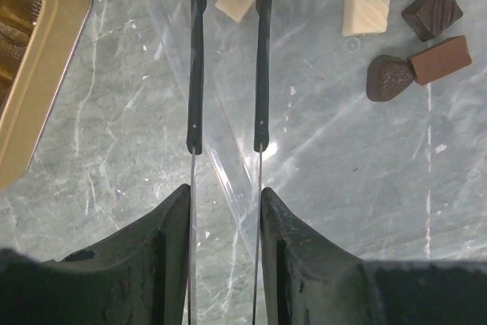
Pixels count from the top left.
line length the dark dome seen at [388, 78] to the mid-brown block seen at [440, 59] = 0.035 metres
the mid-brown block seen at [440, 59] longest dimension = 0.037 metres
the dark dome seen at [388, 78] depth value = 0.234 metres
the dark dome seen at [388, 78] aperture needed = 0.031 metres
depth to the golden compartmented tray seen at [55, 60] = 0.229 metres
